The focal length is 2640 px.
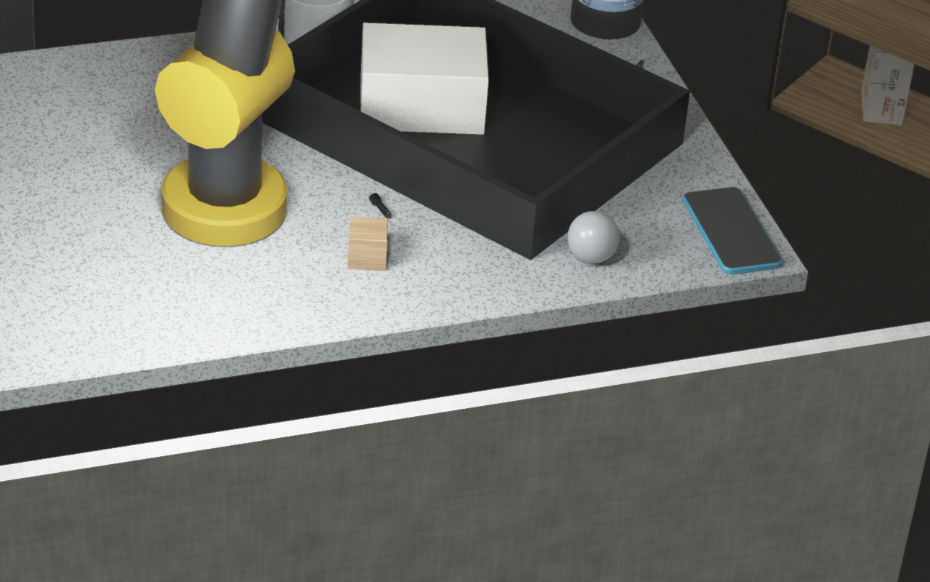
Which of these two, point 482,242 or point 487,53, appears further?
point 487,53

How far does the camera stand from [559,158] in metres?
3.04

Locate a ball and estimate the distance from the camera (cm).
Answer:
[593, 236], 285.4 cm

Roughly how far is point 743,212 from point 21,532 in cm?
96.7

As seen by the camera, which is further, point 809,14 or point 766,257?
point 809,14

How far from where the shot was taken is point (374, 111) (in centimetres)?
304.2

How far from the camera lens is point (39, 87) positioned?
10.139ft

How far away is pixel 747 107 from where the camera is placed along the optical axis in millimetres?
4514

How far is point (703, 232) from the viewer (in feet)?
9.64

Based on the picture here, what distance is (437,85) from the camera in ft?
9.92

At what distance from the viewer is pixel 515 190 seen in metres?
2.86

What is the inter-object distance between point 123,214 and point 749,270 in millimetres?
690

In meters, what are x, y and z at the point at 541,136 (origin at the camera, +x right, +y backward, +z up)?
(0.089, -3.072, 0.179)

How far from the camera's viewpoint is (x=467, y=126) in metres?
3.06

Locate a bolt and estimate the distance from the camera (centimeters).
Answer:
(379, 204), 293.6 centimeters

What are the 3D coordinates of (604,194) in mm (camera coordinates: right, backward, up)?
(156, -2969, 108)

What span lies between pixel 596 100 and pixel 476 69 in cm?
17.2

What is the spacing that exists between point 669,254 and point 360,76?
18.32 inches

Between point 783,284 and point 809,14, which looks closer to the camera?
point 783,284
